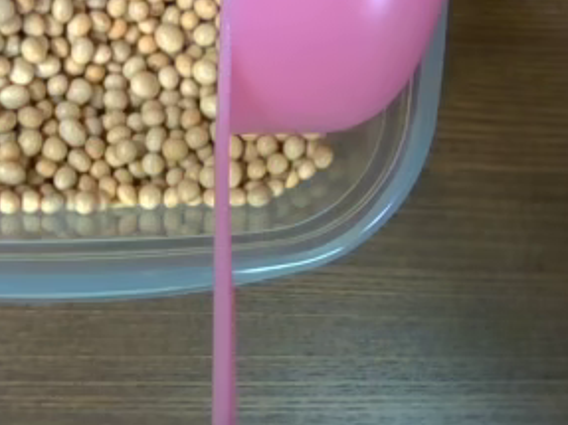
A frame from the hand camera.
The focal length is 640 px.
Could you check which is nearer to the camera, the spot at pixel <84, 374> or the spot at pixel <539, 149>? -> the spot at pixel <84, 374>
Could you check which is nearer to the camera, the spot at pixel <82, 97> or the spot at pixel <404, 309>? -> the spot at pixel <82, 97>
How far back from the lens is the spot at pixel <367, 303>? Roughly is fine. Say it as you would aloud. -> twenty-four centimetres
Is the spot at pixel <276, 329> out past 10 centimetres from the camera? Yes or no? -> yes
